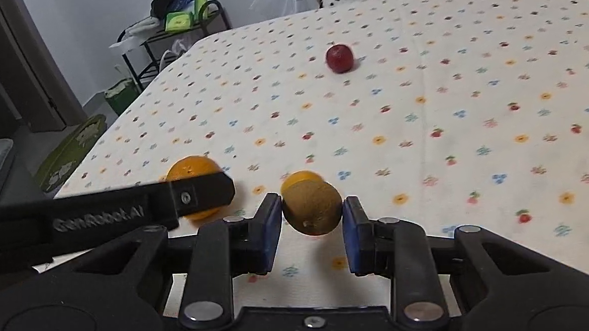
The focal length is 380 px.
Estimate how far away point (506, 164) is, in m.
0.18
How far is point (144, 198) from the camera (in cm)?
12.7
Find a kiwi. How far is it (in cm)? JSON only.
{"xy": [313, 204], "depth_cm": 13.5}
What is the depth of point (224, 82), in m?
0.37
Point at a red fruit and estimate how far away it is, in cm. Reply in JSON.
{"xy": [338, 54], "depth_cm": 31.0}
